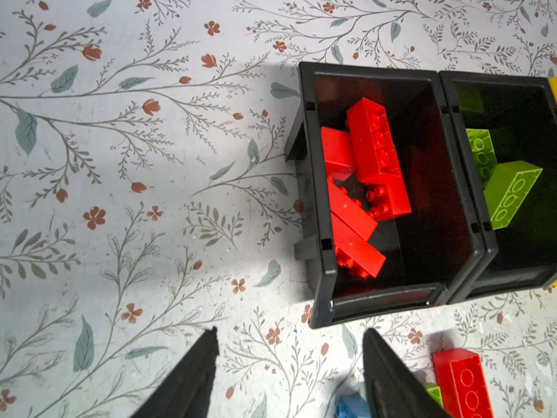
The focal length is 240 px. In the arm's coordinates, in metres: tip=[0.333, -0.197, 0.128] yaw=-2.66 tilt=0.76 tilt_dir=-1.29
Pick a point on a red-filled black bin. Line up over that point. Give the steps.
Red-filled black bin: pixel (370, 72)
Where the gripper would land: (263, 308)
Offset right in the image ≈ 0.070 m
Offset up in the image ≈ 0.166 m
Image right, in the arm's axes = (cos(yaw), sin(yaw)) = (cos(-2.66), sin(-2.66)) = (-0.886, -0.463)
Image up, in the arm's axes = (-sin(yaw), cos(yaw)) = (0.463, -0.886)
Move = offset right × image right + offset up × image up = 0.070 × (-0.886, -0.463) + 0.166 × (0.463, -0.886) = (0.015, -0.179) m
Target = tip + move = (0.333, -0.197) + (0.015, -0.179) = (0.348, -0.376) m
Distance to move = √(0.015² + (-0.179)²) = 0.180 m
Lined up to begin with (within 0.02 m)? 0.180 ≥ 0.02, so no
